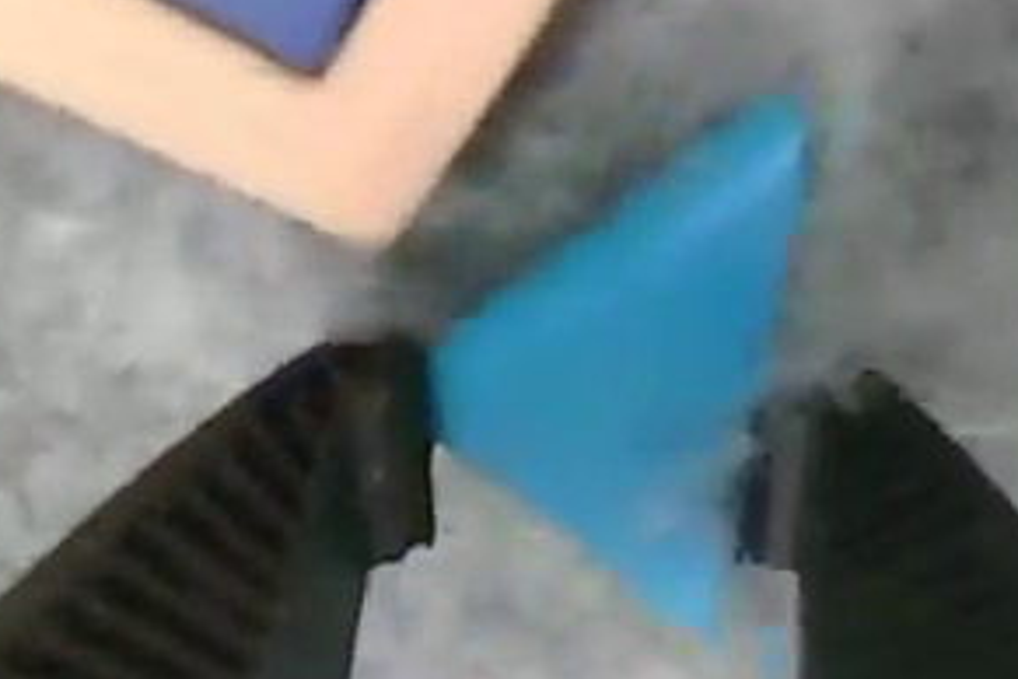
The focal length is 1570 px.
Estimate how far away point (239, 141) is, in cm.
10.3
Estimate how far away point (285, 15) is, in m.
0.098
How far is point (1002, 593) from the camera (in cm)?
9.7
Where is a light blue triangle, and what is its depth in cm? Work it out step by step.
Pixel: (617, 372)
Edges: (473, 313), (765, 368)
Size in the image = sqrt((765 - 473)**2 + (368 - 313)**2) = 297 px
True size ~ 2.2 cm
Depth = focal length * true size / size in the image = 1570 * 2.2 / 297 = 11.6 cm
